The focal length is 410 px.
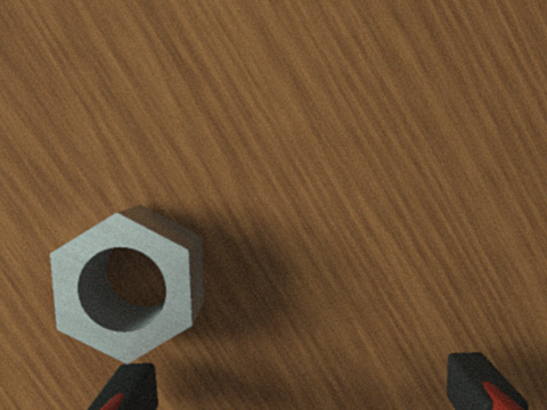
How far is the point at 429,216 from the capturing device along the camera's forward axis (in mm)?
113

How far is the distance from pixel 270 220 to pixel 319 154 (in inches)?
0.89

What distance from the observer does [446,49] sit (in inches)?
4.26

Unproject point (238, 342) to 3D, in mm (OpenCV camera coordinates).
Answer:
(-10, 39, 118)

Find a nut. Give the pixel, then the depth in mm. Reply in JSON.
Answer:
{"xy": [98, 301], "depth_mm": 107}

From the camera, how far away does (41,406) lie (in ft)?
0.397

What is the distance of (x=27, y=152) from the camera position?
113mm

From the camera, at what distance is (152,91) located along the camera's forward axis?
110 mm

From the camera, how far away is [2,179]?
11.4 centimetres

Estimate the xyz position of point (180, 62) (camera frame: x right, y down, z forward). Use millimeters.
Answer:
(-24, -38, 109)

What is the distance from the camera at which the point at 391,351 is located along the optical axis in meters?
0.118

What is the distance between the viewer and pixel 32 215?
0.115m

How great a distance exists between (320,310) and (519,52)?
88 mm

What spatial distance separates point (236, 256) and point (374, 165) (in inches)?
1.79
